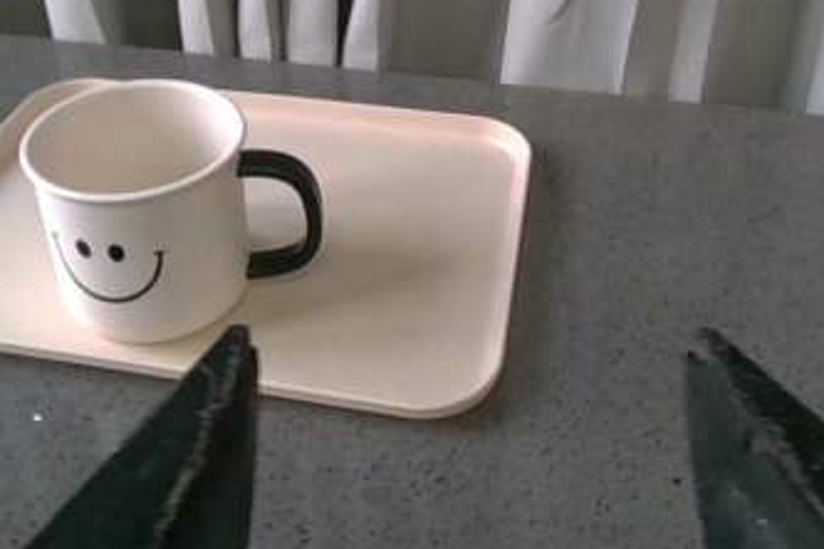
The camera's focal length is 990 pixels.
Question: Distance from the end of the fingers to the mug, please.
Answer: about 38.9 cm

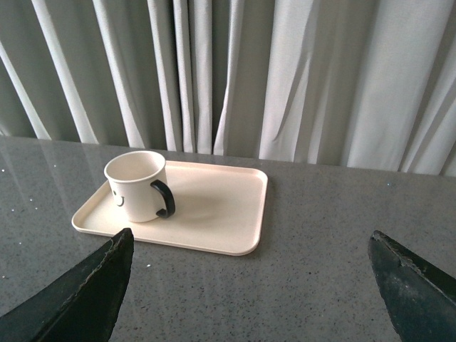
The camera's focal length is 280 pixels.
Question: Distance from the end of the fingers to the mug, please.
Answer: about 42.5 cm

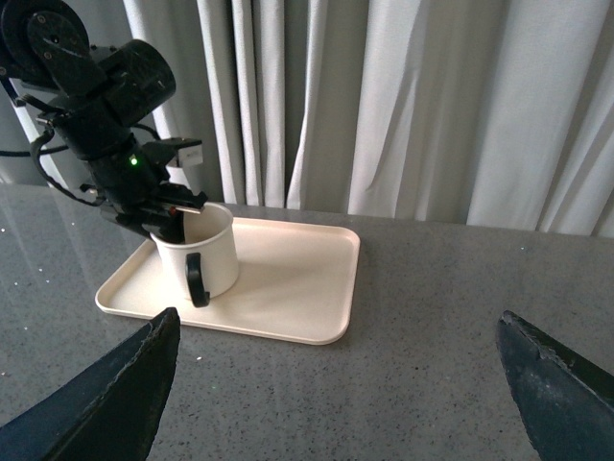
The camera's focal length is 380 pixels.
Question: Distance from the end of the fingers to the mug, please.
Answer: about 34.4 cm

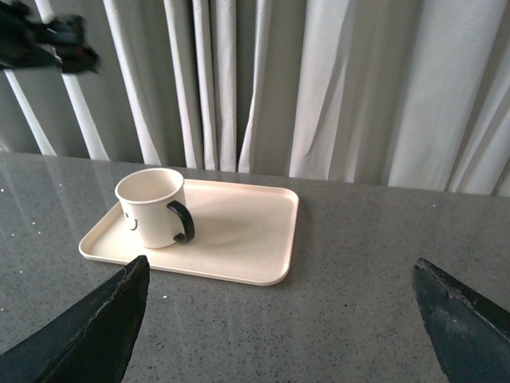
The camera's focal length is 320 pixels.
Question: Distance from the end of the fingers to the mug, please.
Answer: about 35.3 cm

